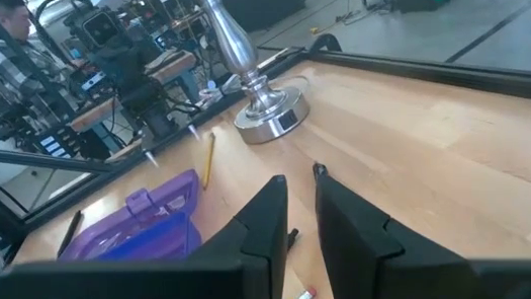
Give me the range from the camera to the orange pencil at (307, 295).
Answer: Approximately 10.1 inches.
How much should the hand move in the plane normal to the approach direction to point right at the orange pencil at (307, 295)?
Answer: 0.5 inches to the right / 6.0 inches down.
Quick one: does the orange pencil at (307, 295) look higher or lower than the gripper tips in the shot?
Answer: Lower.
